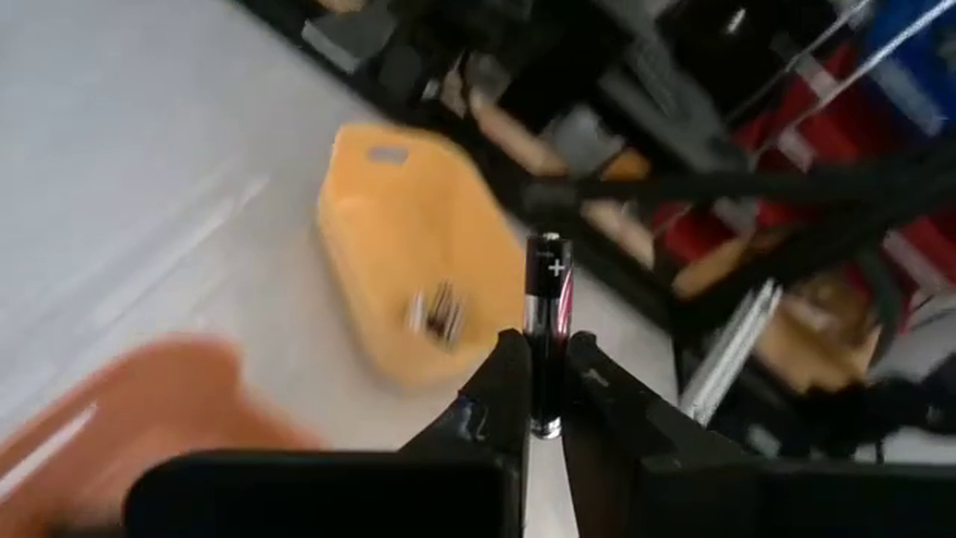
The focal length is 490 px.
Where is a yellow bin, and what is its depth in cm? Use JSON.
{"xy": [413, 224], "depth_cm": 34.4}
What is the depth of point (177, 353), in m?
0.15
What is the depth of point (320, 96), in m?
0.38
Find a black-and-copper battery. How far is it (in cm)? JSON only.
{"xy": [548, 283], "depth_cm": 10.3}
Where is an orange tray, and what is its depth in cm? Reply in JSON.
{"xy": [165, 405], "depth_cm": 17.2}
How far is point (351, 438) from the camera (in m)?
0.24
